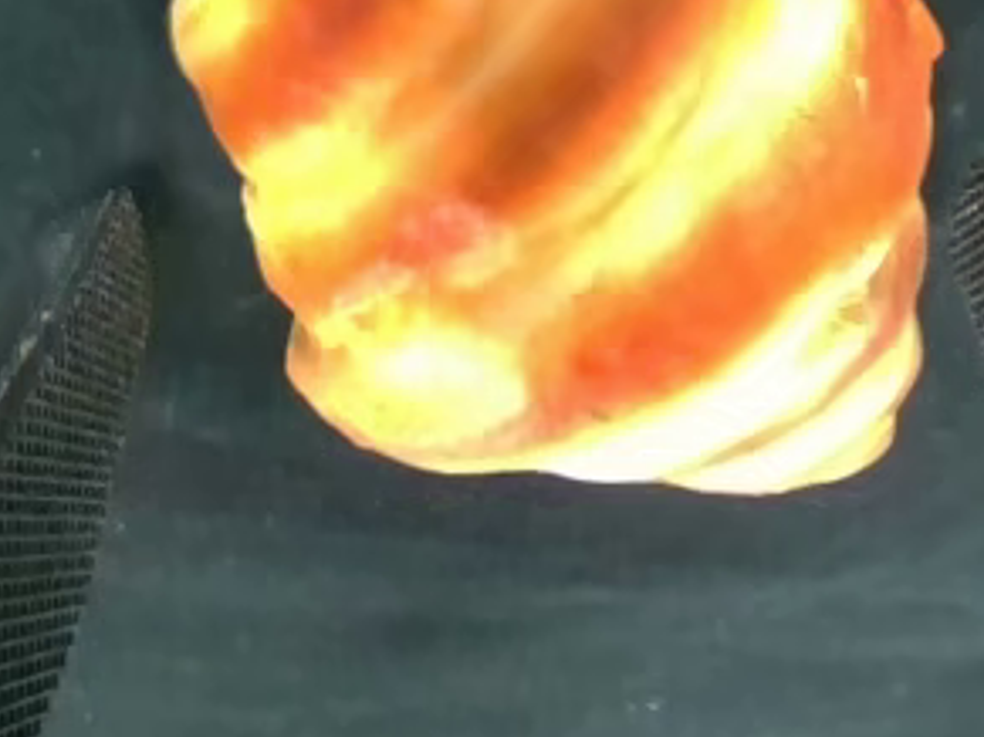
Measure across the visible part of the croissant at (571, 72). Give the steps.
Physical size ~ 8.0 cm
Endpoints: (174, 43), (932, 99)
Size in the image = sqrt((932 - 174)**2 + (99 - 43)**2) = 760 px
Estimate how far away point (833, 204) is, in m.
0.109
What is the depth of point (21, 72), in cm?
12.7
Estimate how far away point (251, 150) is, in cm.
10.9
